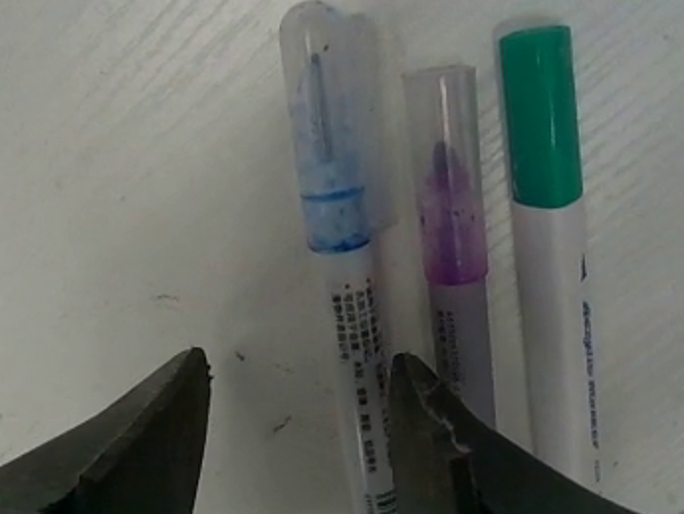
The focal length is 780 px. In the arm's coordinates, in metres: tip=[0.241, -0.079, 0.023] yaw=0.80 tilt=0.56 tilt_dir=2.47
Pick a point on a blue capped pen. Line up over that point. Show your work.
Blue capped pen: pixel (345, 395)
Spot straight below the gripper: (303, 345)
Offset right in the image ≈ 0.009 m
Offset up in the image ≈ -0.006 m
Image right, in the arm's axes = (cos(yaw), sin(yaw)) = (cos(0.80), sin(0.80)) = (0.697, 0.717)
Image up, in the arm's axes = (-sin(yaw), cos(yaw)) = (-0.717, 0.697)
Move = offset right * image right + offset up * image up = 0.009 * (0.697, 0.717) + (-0.006) * (-0.717, 0.697) = (0.011, 0.002) m
Target = tip + move = (0.241, -0.079) + (0.011, 0.002) = (0.252, -0.077) m
Distance to move = sqrt(0.011^2 + 0.002^2) = 0.011 m
Lined up to begin with (within 0.02 m)? 0.011 < 0.02, so yes
